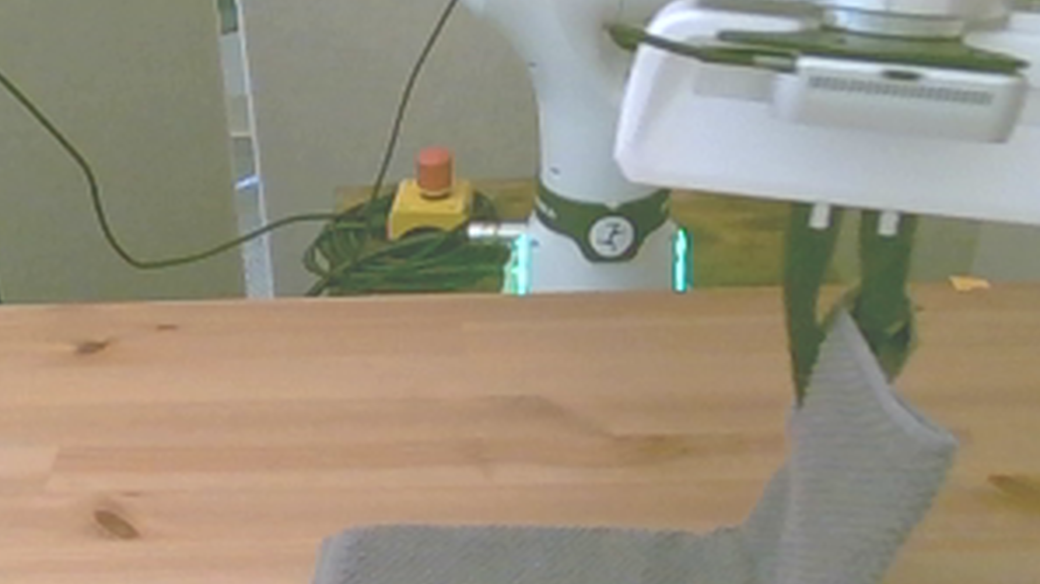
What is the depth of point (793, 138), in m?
0.55
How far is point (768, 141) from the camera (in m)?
0.55
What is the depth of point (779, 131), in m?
0.55
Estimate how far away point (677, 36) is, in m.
0.54
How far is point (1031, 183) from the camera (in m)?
0.54
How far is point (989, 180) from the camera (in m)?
0.54
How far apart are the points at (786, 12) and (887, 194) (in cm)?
8.6
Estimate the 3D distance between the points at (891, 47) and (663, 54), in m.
0.09
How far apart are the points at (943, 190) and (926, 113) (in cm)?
3.2
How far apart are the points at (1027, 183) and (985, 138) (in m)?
0.03
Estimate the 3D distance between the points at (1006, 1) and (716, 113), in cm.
11.2
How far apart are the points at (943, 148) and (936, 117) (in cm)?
1.3
